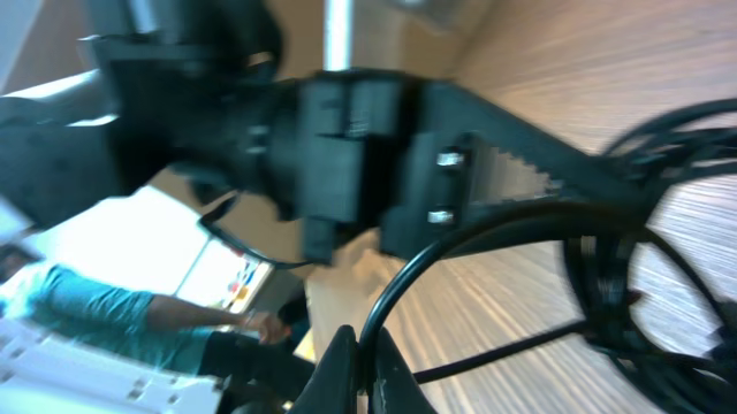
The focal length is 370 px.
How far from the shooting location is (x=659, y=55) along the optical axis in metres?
0.34

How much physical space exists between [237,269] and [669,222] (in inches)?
91.58

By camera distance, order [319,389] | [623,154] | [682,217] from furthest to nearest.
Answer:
[682,217] → [623,154] → [319,389]

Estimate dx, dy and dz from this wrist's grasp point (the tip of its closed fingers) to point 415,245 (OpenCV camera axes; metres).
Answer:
(0.019, -0.021, 0.042)

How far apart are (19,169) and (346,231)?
15.0cm

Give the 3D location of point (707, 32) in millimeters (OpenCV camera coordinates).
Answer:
(284, -144, 308)

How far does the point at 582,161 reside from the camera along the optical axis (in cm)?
12.0

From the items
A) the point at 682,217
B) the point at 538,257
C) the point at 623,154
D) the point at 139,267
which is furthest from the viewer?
the point at 139,267

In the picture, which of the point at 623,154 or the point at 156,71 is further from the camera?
the point at 156,71

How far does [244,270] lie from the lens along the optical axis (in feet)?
7.23

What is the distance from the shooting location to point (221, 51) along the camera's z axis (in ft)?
0.51

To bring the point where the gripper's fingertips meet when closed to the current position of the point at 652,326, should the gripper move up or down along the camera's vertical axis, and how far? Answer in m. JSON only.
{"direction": "down", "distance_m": 0.040}

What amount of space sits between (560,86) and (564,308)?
0.926 feet

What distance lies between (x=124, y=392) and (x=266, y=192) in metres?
0.26

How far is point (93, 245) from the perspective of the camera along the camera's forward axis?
2196 millimetres

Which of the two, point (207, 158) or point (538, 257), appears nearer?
point (207, 158)

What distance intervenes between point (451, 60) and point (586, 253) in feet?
2.59

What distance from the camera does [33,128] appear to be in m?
0.15

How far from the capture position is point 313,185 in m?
0.12

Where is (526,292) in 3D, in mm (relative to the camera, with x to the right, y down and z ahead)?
(142, 76, 325)

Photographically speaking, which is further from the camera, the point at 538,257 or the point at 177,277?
the point at 177,277

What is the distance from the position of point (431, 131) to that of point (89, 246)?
8.737 ft

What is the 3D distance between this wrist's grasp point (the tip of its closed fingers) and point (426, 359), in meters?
0.33

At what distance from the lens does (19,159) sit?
0.16m

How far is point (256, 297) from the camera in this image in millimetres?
1985

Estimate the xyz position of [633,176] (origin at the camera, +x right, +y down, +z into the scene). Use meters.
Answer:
(0.088, -0.010, 0.120)

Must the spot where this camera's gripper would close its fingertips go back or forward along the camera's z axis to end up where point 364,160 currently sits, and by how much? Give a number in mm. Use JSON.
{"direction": "forward", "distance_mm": 20}
